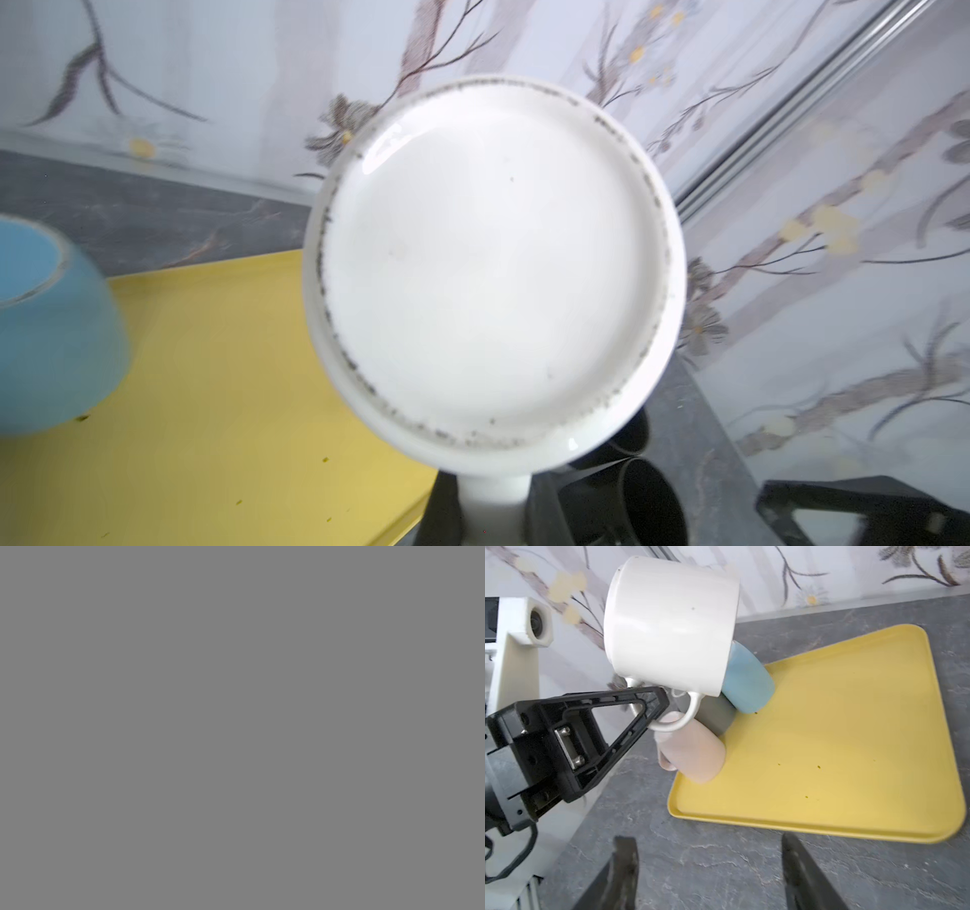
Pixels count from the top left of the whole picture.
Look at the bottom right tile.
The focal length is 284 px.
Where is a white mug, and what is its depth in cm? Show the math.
Position in the image: (670, 624)
Opposite edges: (604, 636), (727, 657)
Size in the image = √((727 - 604)² + (657 - 636)²) = 125 px
Real size ≈ 7.9 cm
Depth = focal length × real size / size in the image = 284 × 7.9 / 125 = 17.9 cm
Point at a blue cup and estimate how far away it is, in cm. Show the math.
Position in the image: (748, 685)
Opposite edges: (724, 697), (760, 662)
Size in the image = √((760 - 724)² + (697 - 662)²) = 50 px
Real size ≈ 7.9 cm
Depth = focal length × real size / size in the image = 284 × 7.9 / 50 = 44.9 cm
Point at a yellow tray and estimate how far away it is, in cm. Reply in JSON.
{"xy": [863, 754], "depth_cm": 33.3}
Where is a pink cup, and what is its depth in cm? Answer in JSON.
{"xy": [694, 754], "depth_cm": 43.3}
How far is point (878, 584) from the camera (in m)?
0.484
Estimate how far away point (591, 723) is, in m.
0.214
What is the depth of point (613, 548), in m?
0.663
